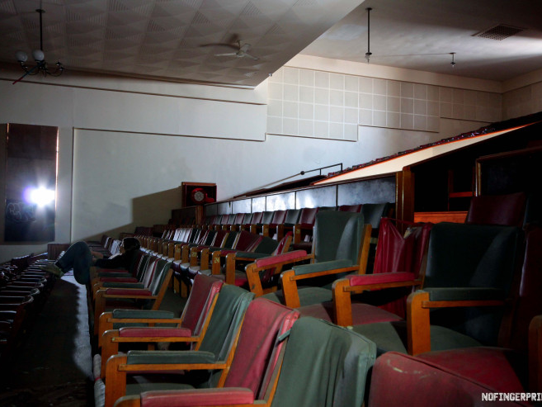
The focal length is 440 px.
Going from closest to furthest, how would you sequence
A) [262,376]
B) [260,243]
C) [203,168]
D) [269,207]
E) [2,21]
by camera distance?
[262,376]
[260,243]
[269,207]
[2,21]
[203,168]

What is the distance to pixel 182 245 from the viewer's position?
3223 mm

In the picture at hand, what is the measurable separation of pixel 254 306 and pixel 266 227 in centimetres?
192

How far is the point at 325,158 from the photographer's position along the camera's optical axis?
8103 millimetres

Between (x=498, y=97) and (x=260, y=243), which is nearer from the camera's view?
(x=260, y=243)

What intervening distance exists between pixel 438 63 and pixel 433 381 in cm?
873

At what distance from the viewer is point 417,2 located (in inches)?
233

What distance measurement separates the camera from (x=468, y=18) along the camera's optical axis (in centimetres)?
636

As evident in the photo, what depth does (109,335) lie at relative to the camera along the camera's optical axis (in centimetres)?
133

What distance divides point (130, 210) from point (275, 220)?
14.8ft

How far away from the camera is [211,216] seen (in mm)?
5931

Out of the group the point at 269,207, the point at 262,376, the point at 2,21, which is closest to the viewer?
the point at 262,376

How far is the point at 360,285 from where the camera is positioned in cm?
123

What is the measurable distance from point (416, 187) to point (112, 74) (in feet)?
18.4

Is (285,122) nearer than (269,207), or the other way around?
(269,207)

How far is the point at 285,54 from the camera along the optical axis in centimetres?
620

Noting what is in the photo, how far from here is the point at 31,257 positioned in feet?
18.9

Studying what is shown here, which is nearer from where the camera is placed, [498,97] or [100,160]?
[100,160]

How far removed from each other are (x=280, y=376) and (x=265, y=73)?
257 inches

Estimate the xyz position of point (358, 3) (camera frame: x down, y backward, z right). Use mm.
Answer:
(-2219, -4931, 973)

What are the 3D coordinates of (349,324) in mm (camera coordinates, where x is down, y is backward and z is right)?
(322, -1176, 208)

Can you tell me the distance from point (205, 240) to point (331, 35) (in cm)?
473

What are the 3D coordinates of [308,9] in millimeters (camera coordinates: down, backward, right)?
(-2182, -4997, 428)
